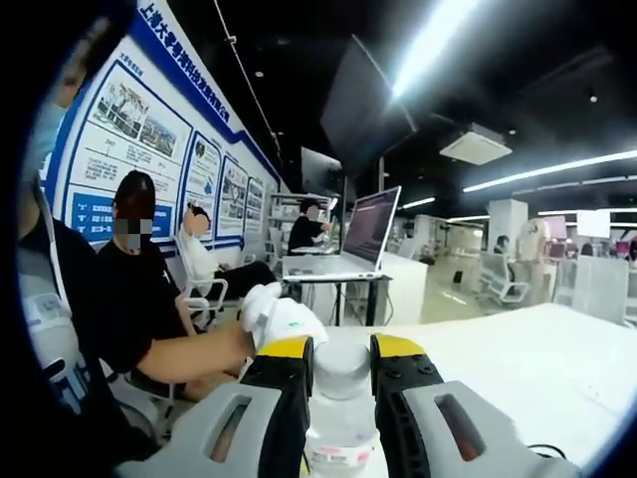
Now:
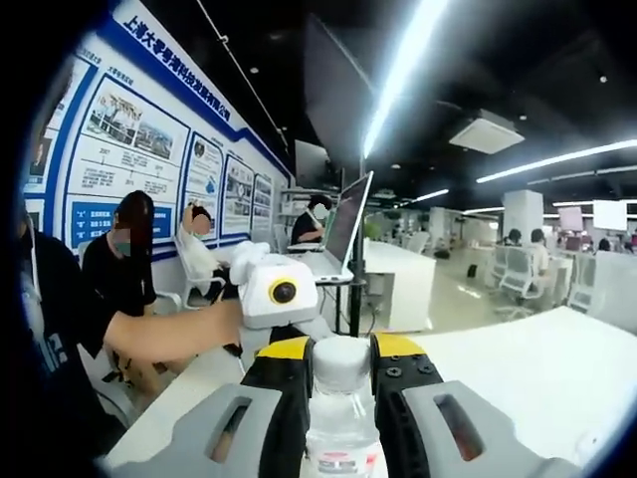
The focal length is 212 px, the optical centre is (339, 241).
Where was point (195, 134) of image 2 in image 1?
[197, 134]
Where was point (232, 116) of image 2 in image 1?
[231, 117]
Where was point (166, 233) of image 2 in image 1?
[166, 232]
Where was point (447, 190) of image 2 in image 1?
[433, 199]
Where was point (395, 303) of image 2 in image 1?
[389, 306]
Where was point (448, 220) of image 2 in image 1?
[433, 228]
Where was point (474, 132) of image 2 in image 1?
[464, 145]
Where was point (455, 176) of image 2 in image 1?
[442, 186]
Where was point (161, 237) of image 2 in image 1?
[161, 236]
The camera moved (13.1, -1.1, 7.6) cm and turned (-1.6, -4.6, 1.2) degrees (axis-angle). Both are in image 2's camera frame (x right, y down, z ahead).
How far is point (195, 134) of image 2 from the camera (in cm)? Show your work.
Same point in image 1: (197, 134)
Lens distortion: too large to triangulate
Depth ≈ 149.0 cm
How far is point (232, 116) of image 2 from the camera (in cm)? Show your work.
Same point in image 1: (231, 117)
Lens distortion: too large to triangulate
Depth ≈ 209.5 cm
